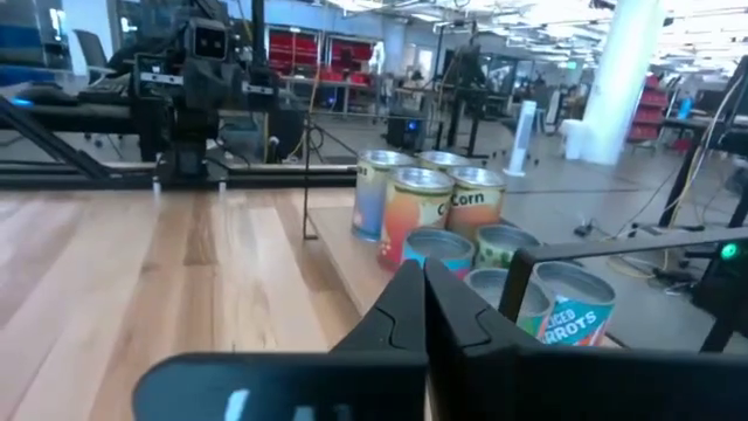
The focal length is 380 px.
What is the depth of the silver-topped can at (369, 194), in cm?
48.7
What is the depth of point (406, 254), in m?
0.346
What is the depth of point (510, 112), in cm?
457.7
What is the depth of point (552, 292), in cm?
28.0
